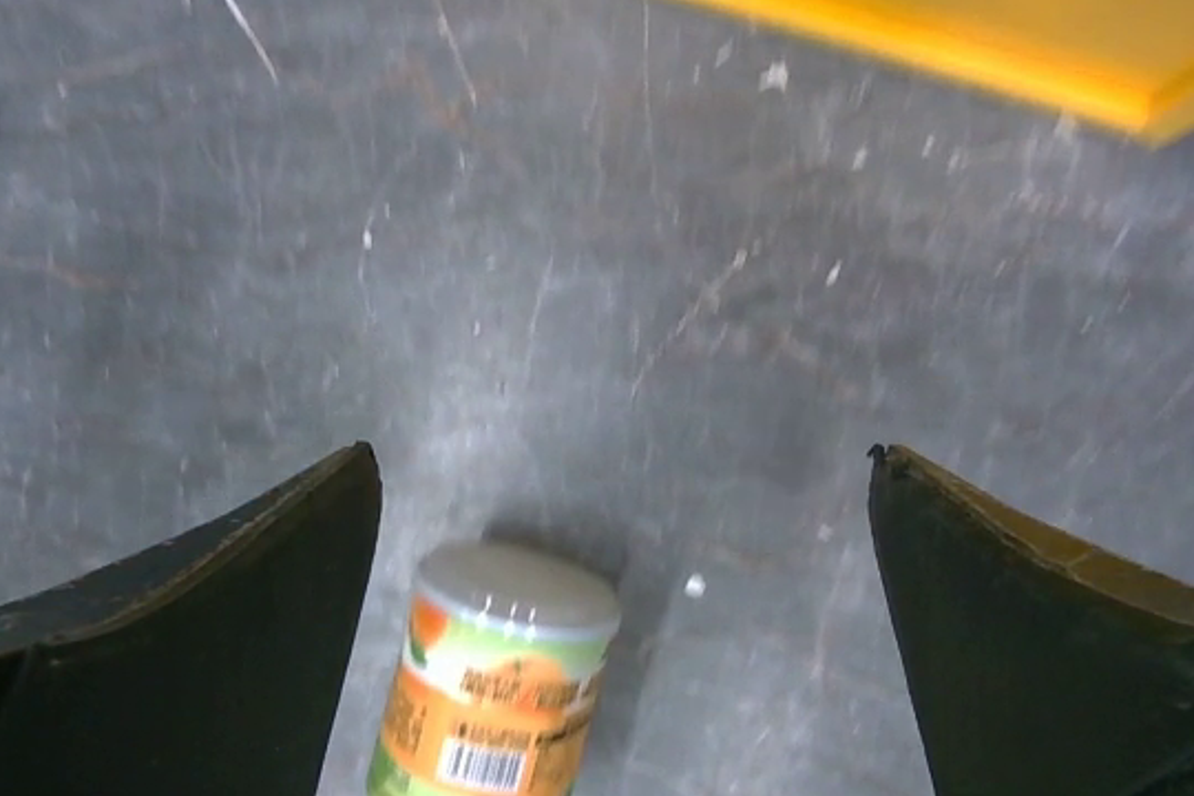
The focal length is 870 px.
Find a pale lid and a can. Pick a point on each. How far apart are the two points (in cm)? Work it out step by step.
Pale lid: pixel (522, 587), depth ≈ 29.8 cm
Can: pixel (511, 629), depth ≈ 27.7 cm
Offset across the image ≈ 0.9 cm
Depth offset = 29.8 - 27.7 = 2.1 cm
Distance = √(offset across the image² + depth offset²) = √(0.9² + 2.1²) = 2.3 cm
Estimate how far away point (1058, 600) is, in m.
0.085
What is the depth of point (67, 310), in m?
0.380
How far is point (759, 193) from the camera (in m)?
0.340
